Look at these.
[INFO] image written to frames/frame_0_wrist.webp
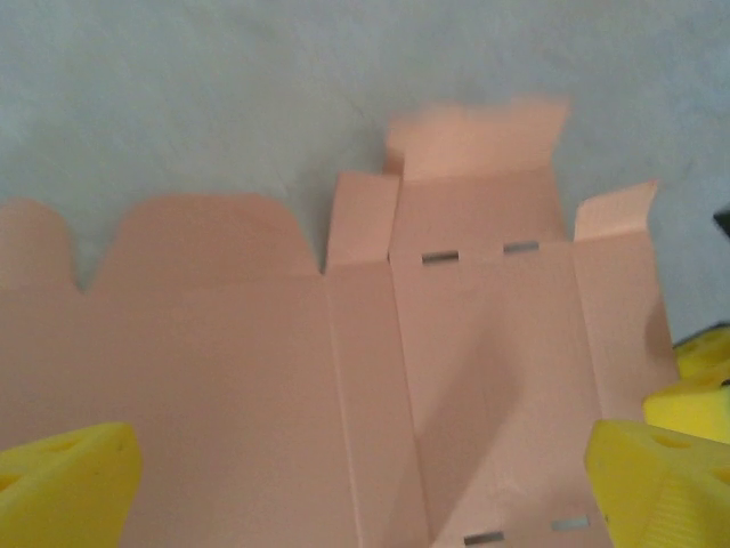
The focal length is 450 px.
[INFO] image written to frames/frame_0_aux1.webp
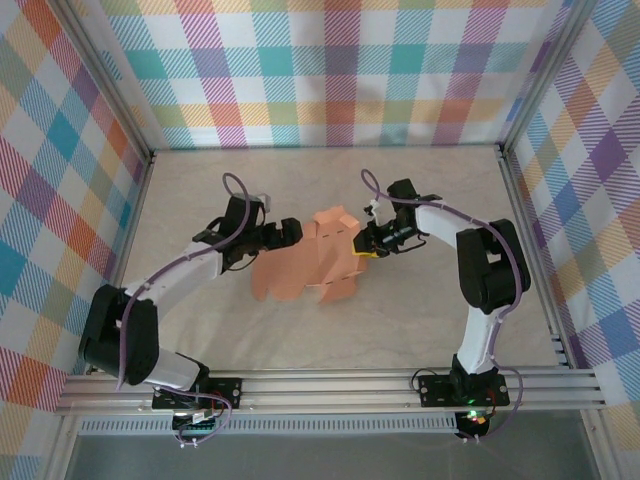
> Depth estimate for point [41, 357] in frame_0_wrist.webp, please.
164mm
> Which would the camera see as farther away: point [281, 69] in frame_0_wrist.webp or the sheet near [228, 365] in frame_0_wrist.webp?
point [281, 69] in frame_0_wrist.webp
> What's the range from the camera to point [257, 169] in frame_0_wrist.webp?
214mm
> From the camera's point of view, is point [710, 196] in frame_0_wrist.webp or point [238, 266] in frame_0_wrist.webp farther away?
point [710, 196] in frame_0_wrist.webp
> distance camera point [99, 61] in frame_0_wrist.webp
189mm
